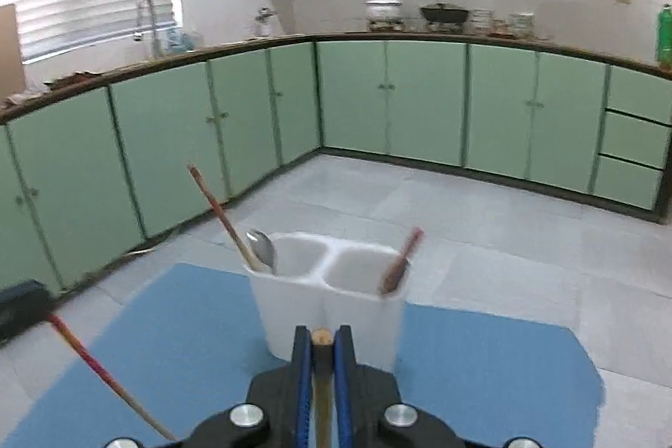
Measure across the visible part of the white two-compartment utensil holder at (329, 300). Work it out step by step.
True size: about 14.2 cm
Opposite edges: (252, 291), (404, 308)
Size in the image = sqrt((404 - 252)^2 + (308 - 291)^2) = 153 px
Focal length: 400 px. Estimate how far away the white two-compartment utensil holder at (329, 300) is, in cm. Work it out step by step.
Distance from the camera = focal length * true size / size in the image = 400 * 14.2 / 153 = 37.1 cm
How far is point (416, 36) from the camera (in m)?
1.86
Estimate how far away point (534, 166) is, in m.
1.84
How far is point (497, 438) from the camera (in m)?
0.31
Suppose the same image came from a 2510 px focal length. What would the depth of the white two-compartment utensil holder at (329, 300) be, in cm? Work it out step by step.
Distance from the camera = focal length * true size / size in the image = 2510 * 14.2 / 153 = 233.0 cm
